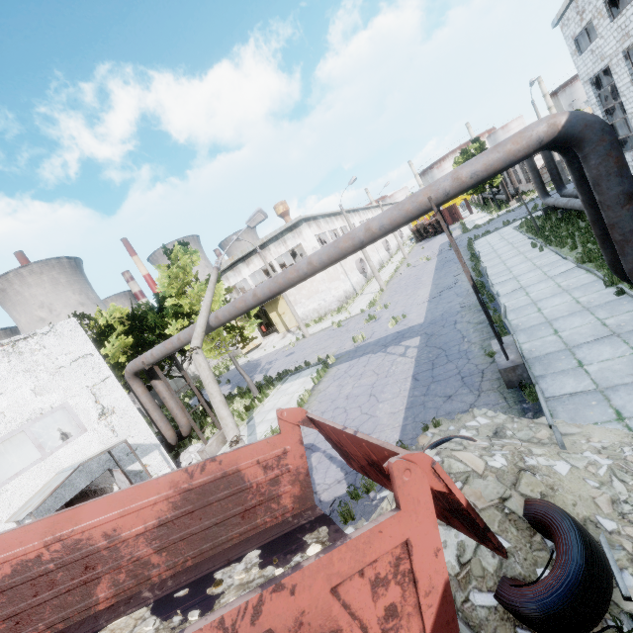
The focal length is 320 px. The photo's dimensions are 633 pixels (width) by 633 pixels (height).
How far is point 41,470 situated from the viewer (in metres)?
10.3

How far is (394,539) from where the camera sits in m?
2.65

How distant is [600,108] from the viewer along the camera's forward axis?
20.2m

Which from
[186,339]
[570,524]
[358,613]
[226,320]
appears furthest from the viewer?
[186,339]

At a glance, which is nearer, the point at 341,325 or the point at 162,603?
the point at 162,603

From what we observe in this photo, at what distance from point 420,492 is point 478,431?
513 centimetres

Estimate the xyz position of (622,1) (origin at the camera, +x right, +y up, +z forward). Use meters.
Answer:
(18.30, 18.83, 18.92)

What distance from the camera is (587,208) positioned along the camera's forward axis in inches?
281

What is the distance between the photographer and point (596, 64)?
1847cm

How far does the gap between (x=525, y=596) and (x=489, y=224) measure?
3712 cm

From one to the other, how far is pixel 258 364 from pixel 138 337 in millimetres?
12406

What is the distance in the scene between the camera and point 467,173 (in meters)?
6.80

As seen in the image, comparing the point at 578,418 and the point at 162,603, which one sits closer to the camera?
the point at 162,603

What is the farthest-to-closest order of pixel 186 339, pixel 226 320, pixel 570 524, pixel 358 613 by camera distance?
pixel 186 339 > pixel 226 320 > pixel 570 524 > pixel 358 613

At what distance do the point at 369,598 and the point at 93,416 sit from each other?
42.8ft

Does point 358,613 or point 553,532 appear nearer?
point 358,613

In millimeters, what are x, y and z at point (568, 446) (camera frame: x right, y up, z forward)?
(4477, -2313, 5629)

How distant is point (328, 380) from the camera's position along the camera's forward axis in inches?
603

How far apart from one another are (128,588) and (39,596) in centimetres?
97

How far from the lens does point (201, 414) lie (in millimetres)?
20531

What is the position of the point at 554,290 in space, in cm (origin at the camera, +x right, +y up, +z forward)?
(880, 97, 1170)

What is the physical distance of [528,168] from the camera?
75.3 feet

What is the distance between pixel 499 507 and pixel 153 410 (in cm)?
1411
